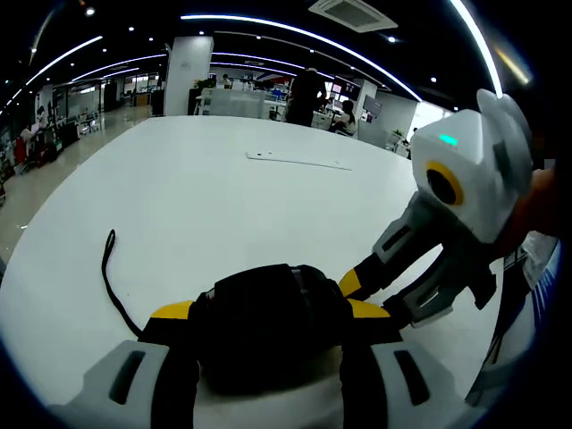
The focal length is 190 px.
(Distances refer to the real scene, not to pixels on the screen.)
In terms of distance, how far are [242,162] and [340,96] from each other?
3.816m

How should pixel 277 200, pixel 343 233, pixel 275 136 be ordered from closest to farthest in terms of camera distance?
1. pixel 343 233
2. pixel 277 200
3. pixel 275 136

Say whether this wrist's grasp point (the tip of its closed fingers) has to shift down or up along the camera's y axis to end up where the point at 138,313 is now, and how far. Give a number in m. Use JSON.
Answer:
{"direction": "down", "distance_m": 0.020}

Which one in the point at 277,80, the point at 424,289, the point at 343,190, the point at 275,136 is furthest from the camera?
the point at 277,80

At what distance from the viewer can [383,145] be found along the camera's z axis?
5.000 feet

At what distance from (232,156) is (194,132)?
0.822 feet

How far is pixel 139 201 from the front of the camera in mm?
213

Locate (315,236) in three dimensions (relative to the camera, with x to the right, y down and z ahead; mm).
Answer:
(46, 23, 235)

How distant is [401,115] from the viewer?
15.475ft

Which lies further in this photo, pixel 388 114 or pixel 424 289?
pixel 388 114

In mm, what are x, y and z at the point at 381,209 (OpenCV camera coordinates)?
(209, -17, 343)

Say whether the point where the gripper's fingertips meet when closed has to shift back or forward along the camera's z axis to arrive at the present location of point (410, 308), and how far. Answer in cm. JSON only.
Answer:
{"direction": "back", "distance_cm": 2.3}

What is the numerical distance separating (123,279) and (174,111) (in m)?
5.621

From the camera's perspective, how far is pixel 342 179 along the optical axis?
423 mm

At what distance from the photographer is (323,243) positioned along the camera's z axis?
0.748 feet

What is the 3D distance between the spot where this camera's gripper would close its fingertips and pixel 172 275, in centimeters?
10.5

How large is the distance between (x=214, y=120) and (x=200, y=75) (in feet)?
16.184

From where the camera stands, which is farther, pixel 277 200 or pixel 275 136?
pixel 275 136

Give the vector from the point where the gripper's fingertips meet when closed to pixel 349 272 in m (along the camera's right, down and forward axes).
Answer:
(0.057, -0.013, 0.030)

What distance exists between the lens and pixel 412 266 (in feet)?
0.735

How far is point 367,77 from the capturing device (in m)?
4.607

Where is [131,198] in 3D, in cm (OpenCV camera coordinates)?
(-21.3, -2.8, 21.2)

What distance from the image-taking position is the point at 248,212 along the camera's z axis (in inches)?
9.69

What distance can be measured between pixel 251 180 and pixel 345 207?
0.169m

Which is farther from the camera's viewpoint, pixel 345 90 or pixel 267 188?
pixel 345 90

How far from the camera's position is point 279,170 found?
0.377m
